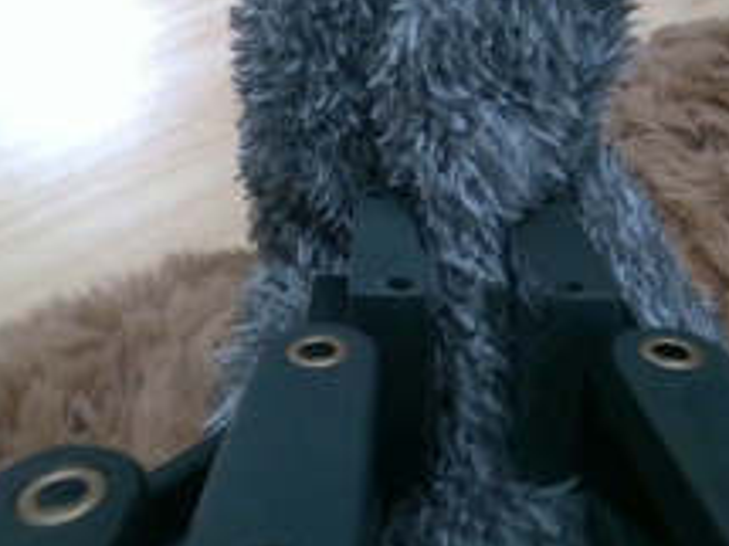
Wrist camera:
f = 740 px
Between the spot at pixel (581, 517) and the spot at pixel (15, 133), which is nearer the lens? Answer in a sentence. The spot at pixel (581, 517) is nearer.
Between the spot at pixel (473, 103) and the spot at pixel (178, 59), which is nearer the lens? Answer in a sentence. The spot at pixel (473, 103) is nearer.
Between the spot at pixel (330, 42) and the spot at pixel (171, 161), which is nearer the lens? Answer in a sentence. The spot at pixel (330, 42) is nearer.
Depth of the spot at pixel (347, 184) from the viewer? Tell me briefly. Depth: 112 mm.
